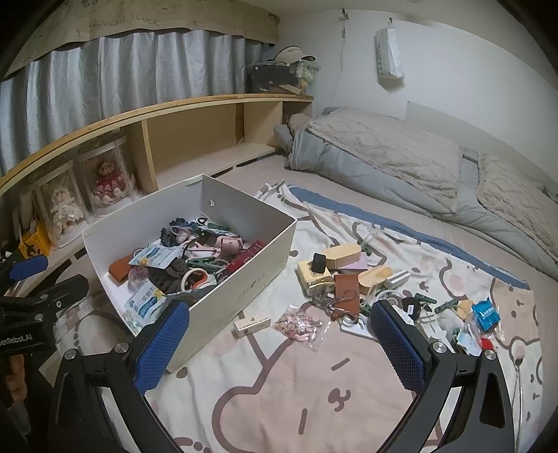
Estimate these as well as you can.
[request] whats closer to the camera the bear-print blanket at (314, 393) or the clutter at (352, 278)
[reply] The bear-print blanket
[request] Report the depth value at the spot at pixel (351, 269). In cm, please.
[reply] Approximately 41.2 centimetres
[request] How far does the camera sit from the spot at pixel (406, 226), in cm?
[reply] Approximately 53.9 centimetres
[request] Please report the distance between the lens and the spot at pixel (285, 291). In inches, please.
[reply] Approximately 15.0 inches
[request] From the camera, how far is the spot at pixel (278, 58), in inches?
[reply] Approximately 34.1 inches
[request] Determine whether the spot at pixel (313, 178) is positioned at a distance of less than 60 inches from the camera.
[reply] Yes
